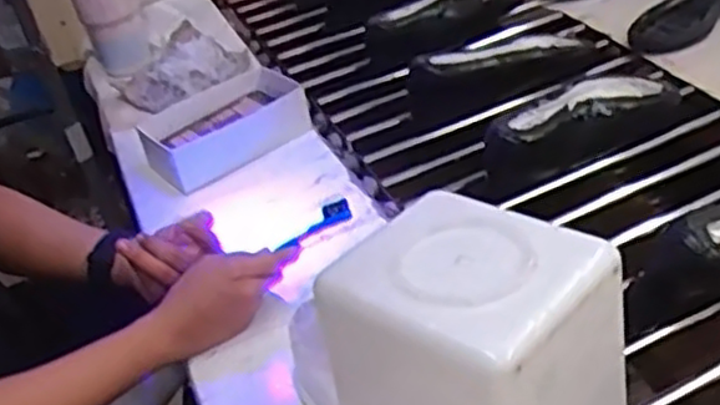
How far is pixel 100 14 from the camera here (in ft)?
3.955

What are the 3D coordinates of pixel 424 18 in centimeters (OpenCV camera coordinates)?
(9.0, -25.9, 116.7)

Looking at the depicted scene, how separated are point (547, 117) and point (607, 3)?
446 millimetres

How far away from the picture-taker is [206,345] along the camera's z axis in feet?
2.386

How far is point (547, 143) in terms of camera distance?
882 millimetres

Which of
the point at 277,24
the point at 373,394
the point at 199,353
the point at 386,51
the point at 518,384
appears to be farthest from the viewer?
the point at 277,24

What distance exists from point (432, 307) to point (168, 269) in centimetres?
34.5

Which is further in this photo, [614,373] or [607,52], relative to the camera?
[607,52]

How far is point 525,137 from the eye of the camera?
862mm

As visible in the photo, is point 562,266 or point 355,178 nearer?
point 562,266

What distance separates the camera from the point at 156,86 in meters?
1.133

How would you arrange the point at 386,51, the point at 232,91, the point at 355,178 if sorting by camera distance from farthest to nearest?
the point at 386,51 → the point at 232,91 → the point at 355,178

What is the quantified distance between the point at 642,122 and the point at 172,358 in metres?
0.563

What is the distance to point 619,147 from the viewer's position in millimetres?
926

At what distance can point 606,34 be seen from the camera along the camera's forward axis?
116.9 centimetres

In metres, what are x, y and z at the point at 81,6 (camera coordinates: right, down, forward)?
(-0.394, -0.277, 1.184)

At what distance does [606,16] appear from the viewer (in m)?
1.204

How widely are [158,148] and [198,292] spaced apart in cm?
33.7

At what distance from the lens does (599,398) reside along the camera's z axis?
0.519 m

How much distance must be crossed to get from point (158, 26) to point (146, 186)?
0.358 m

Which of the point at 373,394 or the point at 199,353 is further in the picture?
the point at 199,353

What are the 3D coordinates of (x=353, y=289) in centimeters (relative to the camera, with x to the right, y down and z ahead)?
(-0.4, 5.2, 49.9)

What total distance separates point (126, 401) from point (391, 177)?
37.9 centimetres
